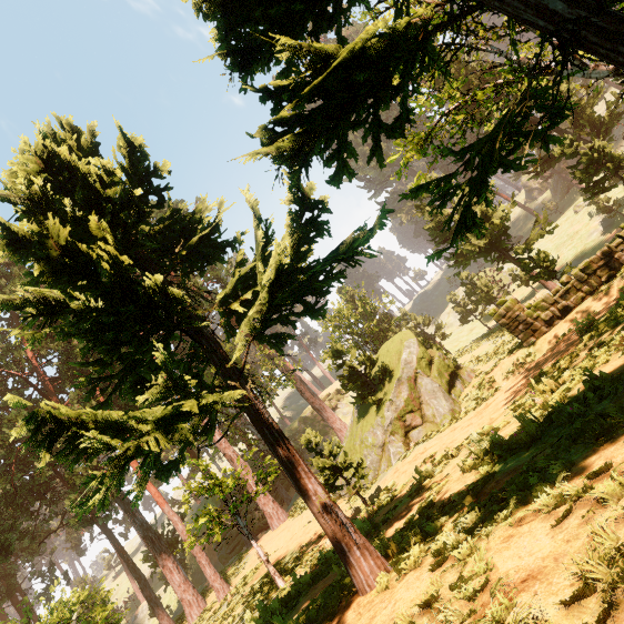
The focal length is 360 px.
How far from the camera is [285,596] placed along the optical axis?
9.25 metres

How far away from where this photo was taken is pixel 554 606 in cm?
235

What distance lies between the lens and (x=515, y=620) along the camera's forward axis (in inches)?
89.7

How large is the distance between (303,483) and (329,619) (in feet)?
5.67

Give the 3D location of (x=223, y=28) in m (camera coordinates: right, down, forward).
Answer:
(-0.94, -3.01, 3.69)

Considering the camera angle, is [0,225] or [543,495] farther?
[0,225]

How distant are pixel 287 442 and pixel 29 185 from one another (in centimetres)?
570

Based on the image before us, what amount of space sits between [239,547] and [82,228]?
42.9 meters

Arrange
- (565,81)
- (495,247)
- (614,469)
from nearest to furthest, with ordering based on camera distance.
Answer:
1. (614,469)
2. (495,247)
3. (565,81)

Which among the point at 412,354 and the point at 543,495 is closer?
the point at 543,495

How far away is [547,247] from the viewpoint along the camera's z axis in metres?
51.3

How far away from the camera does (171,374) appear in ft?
14.2

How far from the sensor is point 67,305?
4.92 m

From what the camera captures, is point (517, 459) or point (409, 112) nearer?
point (409, 112)

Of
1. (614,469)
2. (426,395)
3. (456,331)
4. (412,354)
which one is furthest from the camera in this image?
(456,331)

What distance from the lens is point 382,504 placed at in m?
11.5

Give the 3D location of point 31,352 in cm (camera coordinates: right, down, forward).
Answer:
(-2320, 333, 2821)

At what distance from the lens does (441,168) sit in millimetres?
66928

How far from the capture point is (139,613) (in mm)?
43404

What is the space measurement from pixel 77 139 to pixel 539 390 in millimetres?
12507

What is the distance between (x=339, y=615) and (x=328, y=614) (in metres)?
0.45

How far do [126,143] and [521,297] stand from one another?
51181 millimetres

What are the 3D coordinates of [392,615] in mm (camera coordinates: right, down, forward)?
(820, 3133, 3760)
